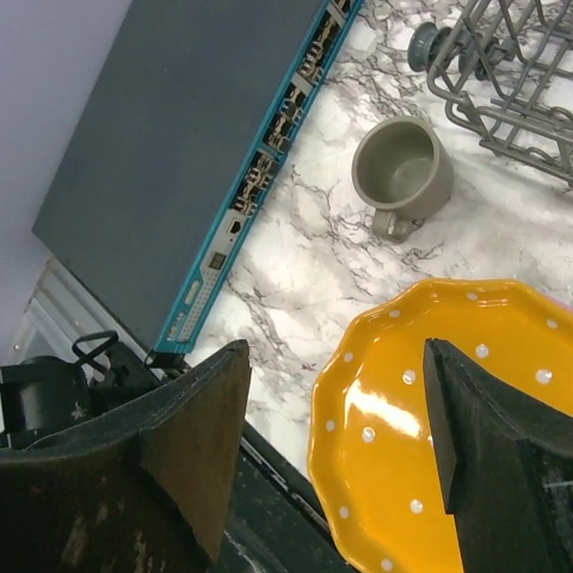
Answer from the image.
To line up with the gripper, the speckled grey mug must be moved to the left in this image.
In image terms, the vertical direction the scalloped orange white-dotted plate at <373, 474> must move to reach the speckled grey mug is up.
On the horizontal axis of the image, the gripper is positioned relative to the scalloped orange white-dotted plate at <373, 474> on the left.
